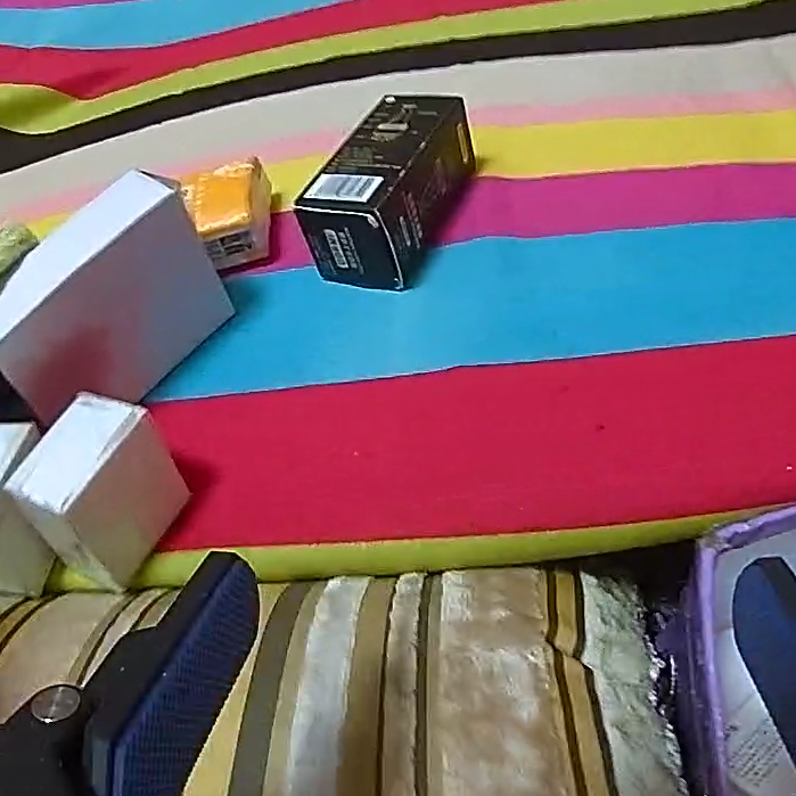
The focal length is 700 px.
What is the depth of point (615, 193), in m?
0.290
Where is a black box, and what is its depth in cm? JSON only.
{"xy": [386, 193], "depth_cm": 24.1}
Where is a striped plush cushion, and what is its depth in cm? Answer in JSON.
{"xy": [392, 779], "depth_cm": 12.7}
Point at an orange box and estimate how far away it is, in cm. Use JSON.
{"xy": [232, 198], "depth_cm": 27.3}
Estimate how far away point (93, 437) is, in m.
0.180
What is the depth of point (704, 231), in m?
0.269
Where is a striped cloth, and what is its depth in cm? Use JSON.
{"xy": [620, 380], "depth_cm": 22.6}
